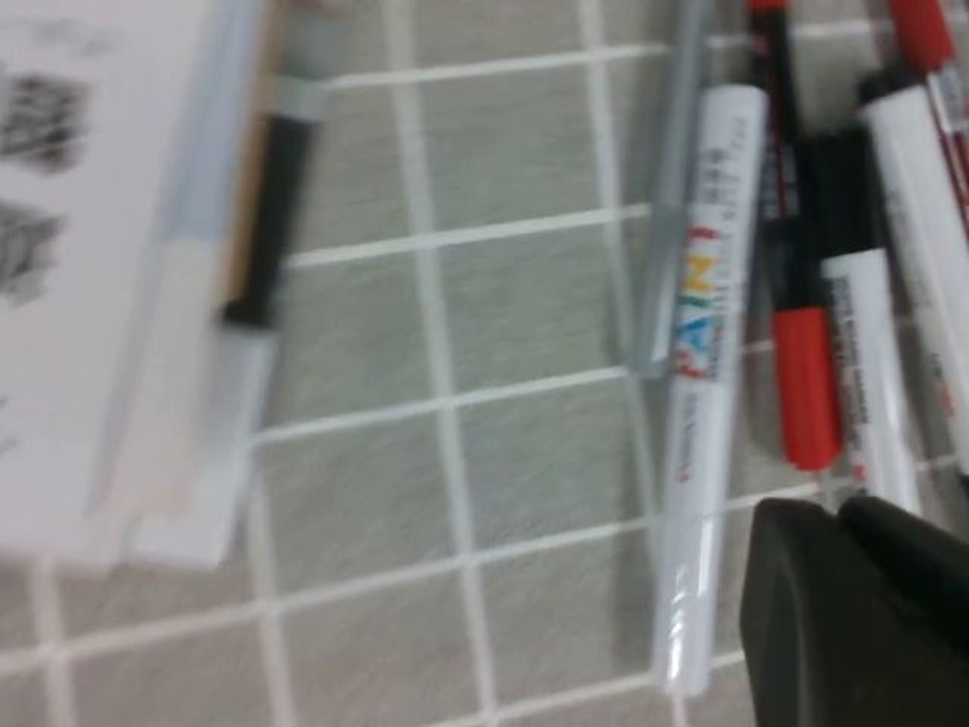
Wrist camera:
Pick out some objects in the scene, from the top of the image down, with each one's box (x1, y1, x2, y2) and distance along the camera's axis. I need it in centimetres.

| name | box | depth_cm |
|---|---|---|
| grey pen | [631, 0, 715, 379] | 23.3 |
| red and black marker | [749, 0, 842, 471] | 22.8 |
| red and black marker | [890, 0, 969, 235] | 23.5 |
| white paper | [0, 0, 215, 559] | 19.3 |
| white paint marker | [862, 70, 969, 479] | 22.8 |
| white paint marker | [653, 85, 768, 697] | 22.0 |
| white paint marker | [804, 127, 921, 515] | 22.5 |

